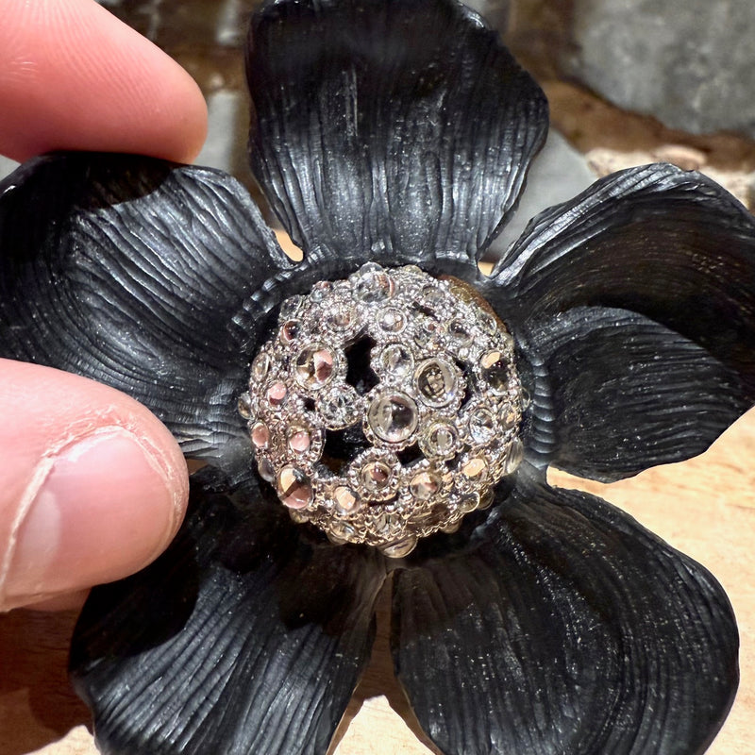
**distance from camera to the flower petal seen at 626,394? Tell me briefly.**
About 5.0 inches from the camera.

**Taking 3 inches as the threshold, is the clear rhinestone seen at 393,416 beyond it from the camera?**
Yes

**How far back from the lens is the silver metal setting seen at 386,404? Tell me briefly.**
Approximately 4.5 inches.

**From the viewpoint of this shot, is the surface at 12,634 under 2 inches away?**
No

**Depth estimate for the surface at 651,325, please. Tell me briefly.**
Roughly 5.0 inches from the viewpoint.

